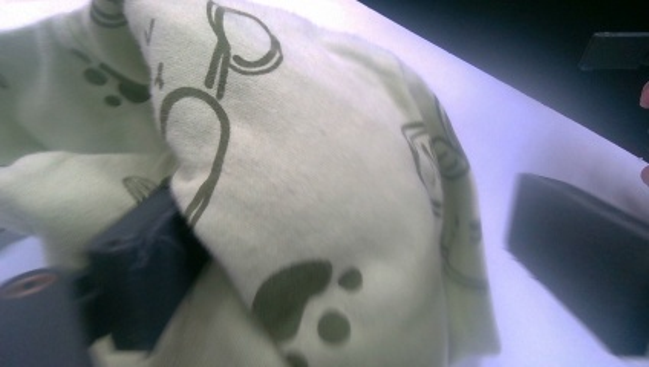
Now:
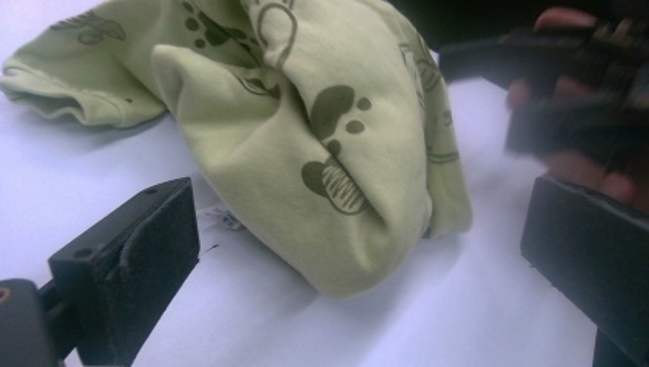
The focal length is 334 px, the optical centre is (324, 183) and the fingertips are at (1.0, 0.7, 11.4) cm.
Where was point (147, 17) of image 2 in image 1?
[28, 65]
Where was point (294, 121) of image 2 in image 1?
[228, 306]
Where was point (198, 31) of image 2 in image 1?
[106, 85]
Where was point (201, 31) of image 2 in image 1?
[111, 85]
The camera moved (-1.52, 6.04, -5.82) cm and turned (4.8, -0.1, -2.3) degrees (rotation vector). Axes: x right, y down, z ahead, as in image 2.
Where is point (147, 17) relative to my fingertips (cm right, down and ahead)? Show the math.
Same point in image 1: (28, 65)
Lens distortion: small
With the camera's turn undone = (28, 65) rotated by (-4.8, 0.1, 2.3) degrees = (41, 84)
Shift in x = 41 - 147 = -106 px
Pixels from centre = 41 - 324 = -283 px
Depth = (focal length * move right - pixels from centre * move ahead) / shift = (334 * (-1.52) - (-283) * (-5.82)) / (-106) = (-507.68 - 1647.06) / (-106) = -2154.74 / (-106) = 20.3 cm
Right of the camera ~ -10.9 cm
Down from the camera ~ -10.2 cm
From the fingertips = (right, down, depth) - fingertips = (-10.9, -10.2, 20.3) - (1.0, 0.7, 11.4) = (-11.9, -10.9, 8.9) cm
Between the fingers? no
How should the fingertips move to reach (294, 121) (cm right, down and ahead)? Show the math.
Same point in image 1: (228, 306)
Lens distortion: small
With the camera's turn undone = (228, 306) rotated by (-4.8, 0.1, 2.3) degrees = (220, 335)
Shift in y = 335 - 121 = 214 px
Pixels from centre = 335 - 183 = 152 px
Depth = (focal length * move down - pixels from centre * move ahead) / shift = (334 * 6.04 - 152 * (-5.82)) / 214 = (2017.36 - (-884.64)) / 214 = 2902 / 214 = 13.6 cm
Right of the camera = (x - centre x) * depth / focal length = (294 - 324) * 13.6 / 334 = -1.2 cm
Down from the camera = (y - centre y) * depth / focal length = (121 - 183) * 13.6 / 334 = -2.5 cm
From the fingertips = (right, down, depth) - fingertips = (-1.2, -2.5, 13.6) - (1.0, 0.7, 11.4) = (-2.2, -3.2, 2.2) cm
Between the fingers? no
